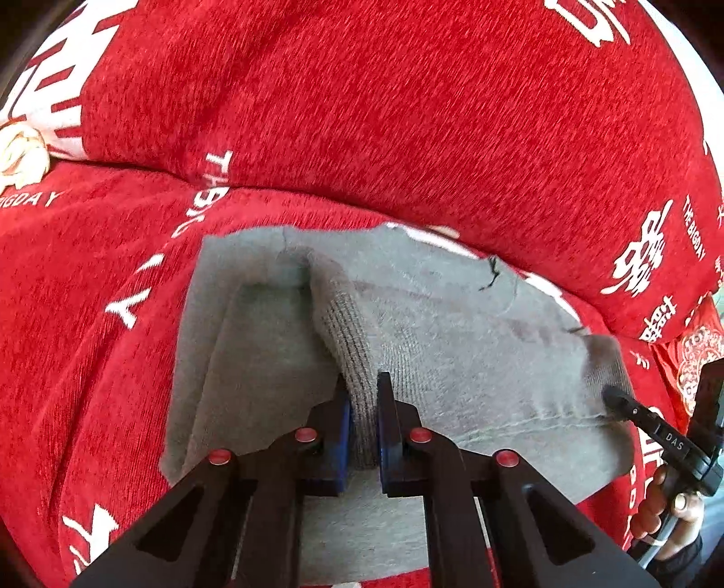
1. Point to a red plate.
Not found
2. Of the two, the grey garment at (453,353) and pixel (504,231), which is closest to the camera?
The grey garment at (453,353)
